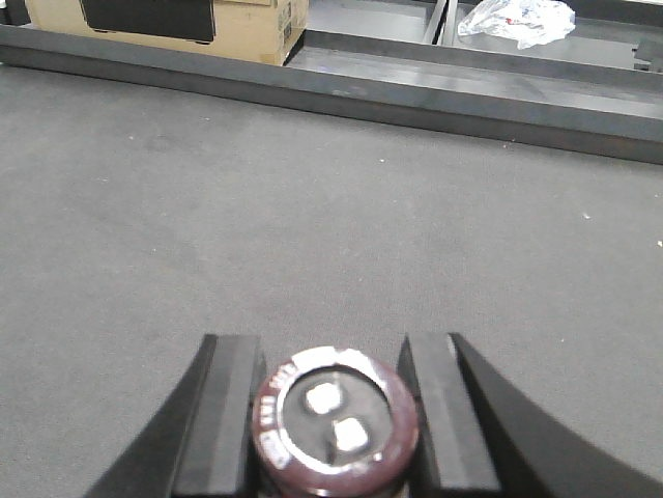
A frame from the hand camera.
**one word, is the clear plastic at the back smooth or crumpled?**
Crumpled

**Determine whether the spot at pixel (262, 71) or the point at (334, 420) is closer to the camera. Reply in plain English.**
The point at (334, 420), by the look of it.

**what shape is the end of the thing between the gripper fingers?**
round, like a disc

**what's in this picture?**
A dark gripper has a maroon-rimmed object between its fingers over a plain grey surface, with a cardboard box and some clear plastic beyond the far edge.

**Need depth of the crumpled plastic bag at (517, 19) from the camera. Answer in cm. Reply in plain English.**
It's roughly 140.5 cm from the lens.

